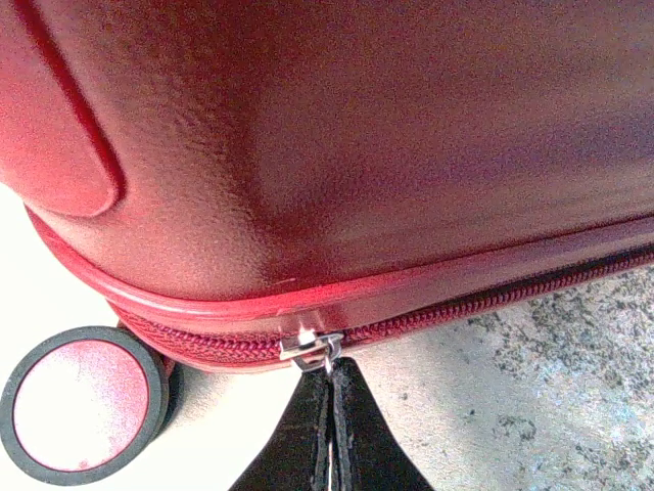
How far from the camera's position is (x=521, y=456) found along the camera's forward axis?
203 millimetres

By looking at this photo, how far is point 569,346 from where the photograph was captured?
229mm

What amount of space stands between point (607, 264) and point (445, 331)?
86 millimetres

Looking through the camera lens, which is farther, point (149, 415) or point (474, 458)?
point (474, 458)

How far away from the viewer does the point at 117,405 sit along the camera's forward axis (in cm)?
14.7

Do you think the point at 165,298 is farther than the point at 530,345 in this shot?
No

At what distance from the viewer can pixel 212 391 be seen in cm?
19.6

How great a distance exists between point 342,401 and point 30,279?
0.206 m

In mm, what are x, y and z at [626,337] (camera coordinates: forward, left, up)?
(236, -179, -56)

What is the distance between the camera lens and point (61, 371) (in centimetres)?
14.8

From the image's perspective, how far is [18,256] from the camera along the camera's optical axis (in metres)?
0.209

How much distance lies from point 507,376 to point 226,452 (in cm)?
15.2

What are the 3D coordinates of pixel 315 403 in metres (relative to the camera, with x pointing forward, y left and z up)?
(0.070, 0.002, -0.028)

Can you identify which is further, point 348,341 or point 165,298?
point 348,341

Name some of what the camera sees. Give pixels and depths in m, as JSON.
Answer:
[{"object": "red-hubbed wheel", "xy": [83, 404], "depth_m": 0.146}]

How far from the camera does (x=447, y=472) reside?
0.196 meters

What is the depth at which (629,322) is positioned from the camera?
0.789ft

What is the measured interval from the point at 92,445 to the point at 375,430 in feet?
0.423
